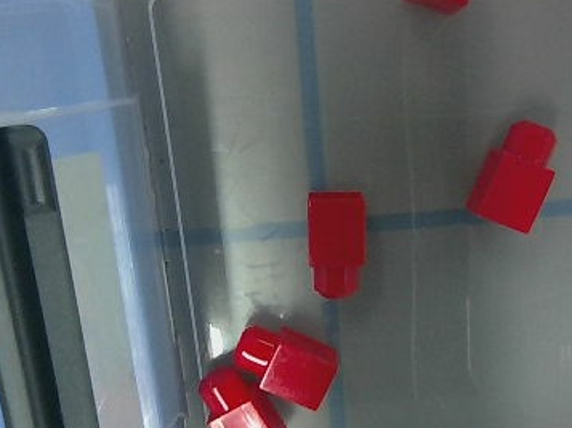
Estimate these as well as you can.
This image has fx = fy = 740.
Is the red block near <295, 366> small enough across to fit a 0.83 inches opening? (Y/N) N
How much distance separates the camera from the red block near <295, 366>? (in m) 0.41
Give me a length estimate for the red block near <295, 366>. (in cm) 6
